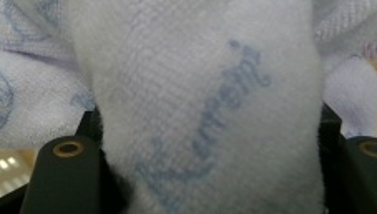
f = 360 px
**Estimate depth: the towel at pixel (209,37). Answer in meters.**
0.058 meters

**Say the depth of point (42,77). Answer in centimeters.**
9.7 centimeters

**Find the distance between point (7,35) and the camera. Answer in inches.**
3.7 inches

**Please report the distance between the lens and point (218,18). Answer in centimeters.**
5.9 centimeters

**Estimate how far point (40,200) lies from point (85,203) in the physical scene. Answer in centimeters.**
0.8 centimeters

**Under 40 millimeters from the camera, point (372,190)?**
no

